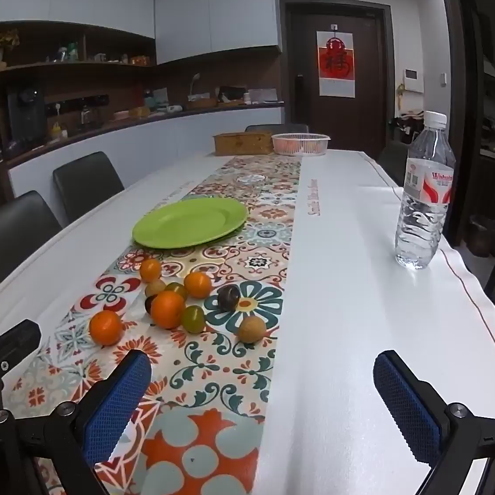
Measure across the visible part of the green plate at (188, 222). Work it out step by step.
True size ≈ 21.8 cm
Edge pixels: (132, 235), (247, 209)
Size in pixels = √((247 - 132)² + (235 - 209)²) = 118 px
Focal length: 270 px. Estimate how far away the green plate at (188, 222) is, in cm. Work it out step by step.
Distance from the camera = focal length · true size / size in pixels = 270 · 21.8 / 118 = 49.9 cm
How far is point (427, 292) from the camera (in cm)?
31.0
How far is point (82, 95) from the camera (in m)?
1.295
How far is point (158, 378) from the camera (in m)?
0.228
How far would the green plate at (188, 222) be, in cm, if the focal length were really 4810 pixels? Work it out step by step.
Distance from the camera = focal length · true size / size in pixels = 4810 · 21.8 / 118 = 888.6 cm
